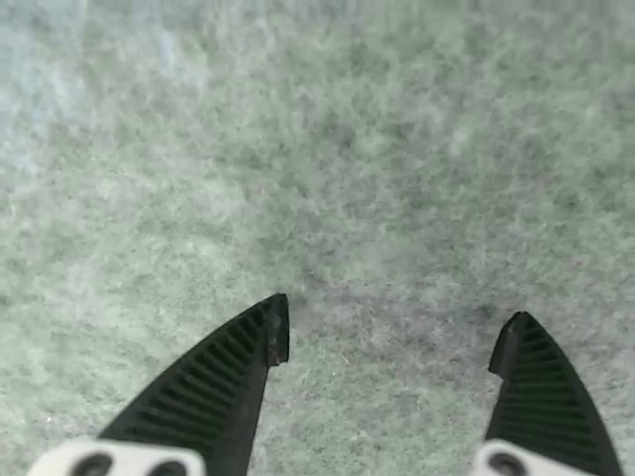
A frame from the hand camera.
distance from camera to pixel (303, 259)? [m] 0.117
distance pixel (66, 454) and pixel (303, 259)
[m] 0.065
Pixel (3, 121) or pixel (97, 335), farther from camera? pixel (97, 335)
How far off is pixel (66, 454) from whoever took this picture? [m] 0.070
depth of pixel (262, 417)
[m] 0.146
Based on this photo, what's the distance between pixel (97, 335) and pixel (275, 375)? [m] 0.053
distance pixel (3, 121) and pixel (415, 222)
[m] 0.099
